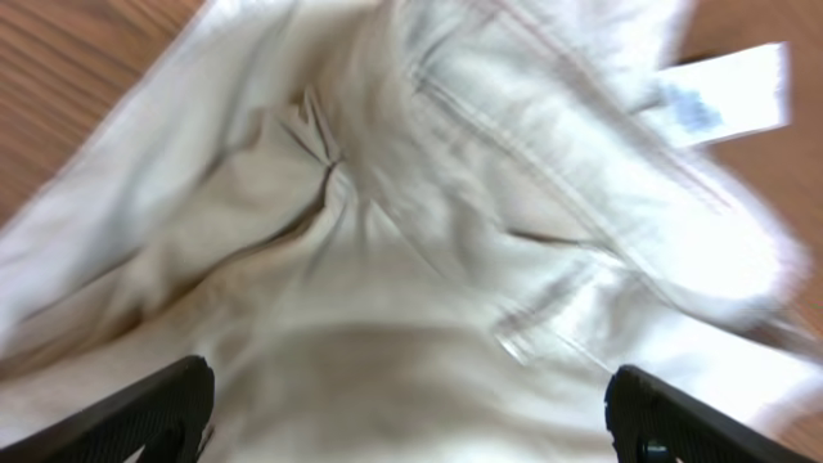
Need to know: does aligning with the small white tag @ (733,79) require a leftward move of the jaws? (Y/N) N
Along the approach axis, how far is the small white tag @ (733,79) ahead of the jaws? Estimated 110 mm.
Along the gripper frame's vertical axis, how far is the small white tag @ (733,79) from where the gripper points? About 54 mm up.
